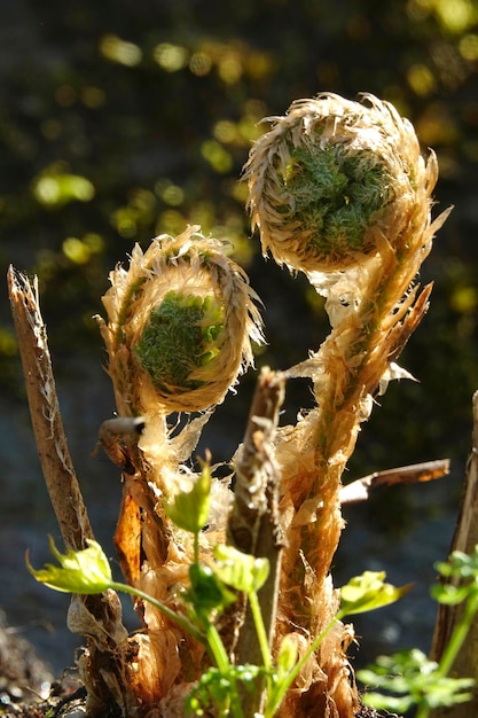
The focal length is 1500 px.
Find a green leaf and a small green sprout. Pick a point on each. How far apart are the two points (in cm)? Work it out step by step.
Green leaf: at (412, 683), depth ~ 29.1 cm
Small green sprout: at (76, 570), depth ~ 32.0 cm
Difference across the image ~ 7.1 cm
Depth difference = 32.0 - 29.1 = 2.9 cm
Straight-line distance = sqrt(difference across the image**2 + depth difference**2) = sqrt(7.1**2 + 2.9**2) = 7.7 cm
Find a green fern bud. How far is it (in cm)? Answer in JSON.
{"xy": [336, 184], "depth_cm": 36.2}
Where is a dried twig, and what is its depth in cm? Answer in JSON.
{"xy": [69, 507], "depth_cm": 38.5}
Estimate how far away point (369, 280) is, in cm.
38.2
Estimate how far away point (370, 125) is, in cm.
36.9
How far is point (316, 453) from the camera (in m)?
0.389
